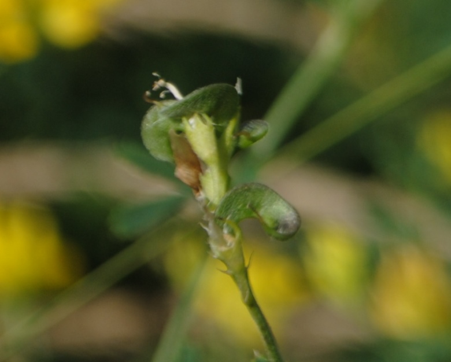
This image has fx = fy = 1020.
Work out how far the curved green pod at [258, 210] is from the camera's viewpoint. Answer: 8.6 centimetres
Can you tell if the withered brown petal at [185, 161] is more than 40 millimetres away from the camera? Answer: yes
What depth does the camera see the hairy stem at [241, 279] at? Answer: 8.6 centimetres
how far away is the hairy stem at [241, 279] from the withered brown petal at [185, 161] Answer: 1.2 centimetres
